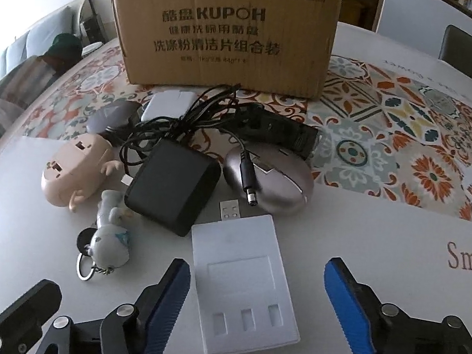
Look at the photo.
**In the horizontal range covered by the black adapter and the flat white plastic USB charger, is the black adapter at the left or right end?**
left

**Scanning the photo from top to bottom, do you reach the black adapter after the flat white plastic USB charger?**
no

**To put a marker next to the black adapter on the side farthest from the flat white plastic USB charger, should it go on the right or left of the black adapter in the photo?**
left

